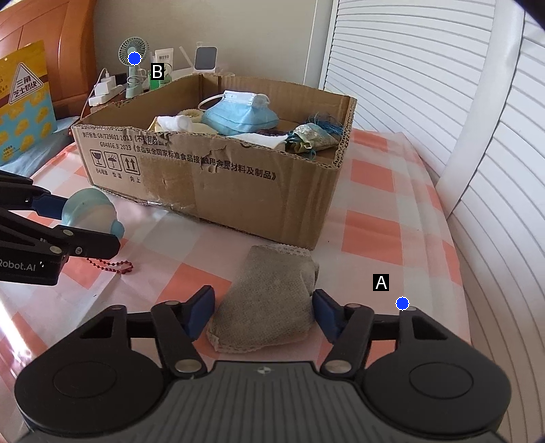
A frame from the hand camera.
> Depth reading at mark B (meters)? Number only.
0.586
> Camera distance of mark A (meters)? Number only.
0.165
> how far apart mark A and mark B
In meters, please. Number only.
0.902
